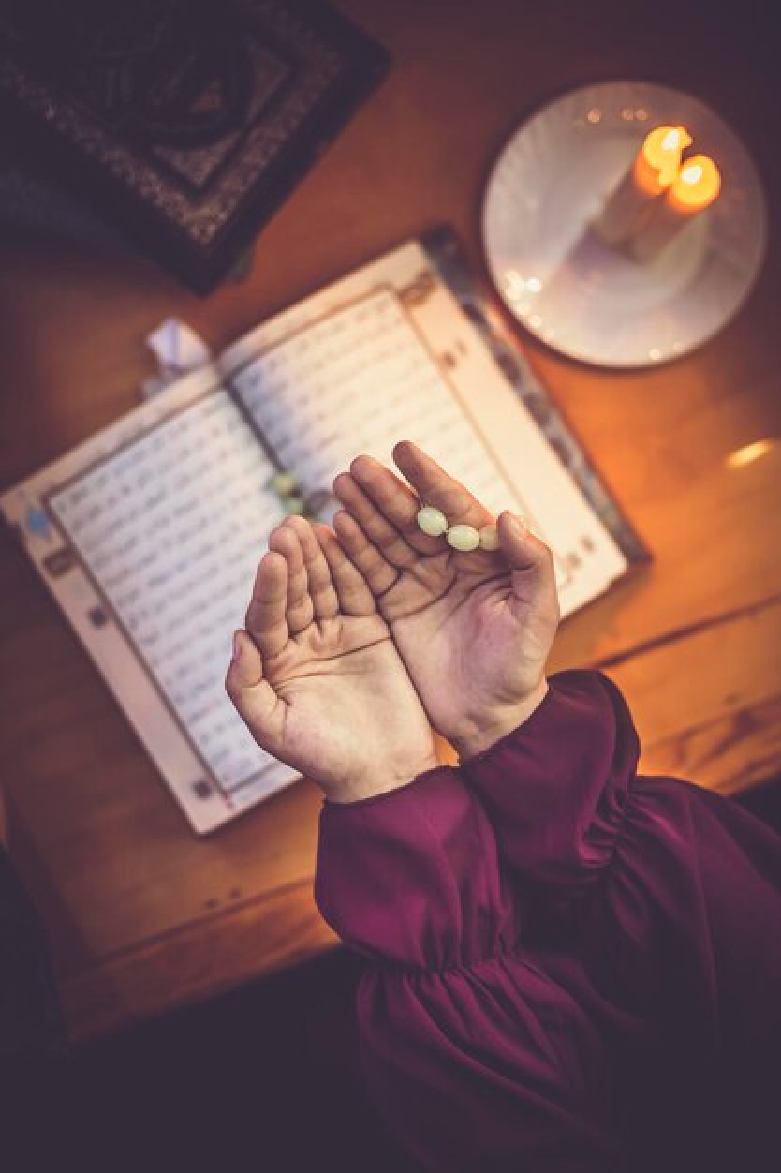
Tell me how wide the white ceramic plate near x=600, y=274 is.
Around 18.5 centimeters, I'd say.
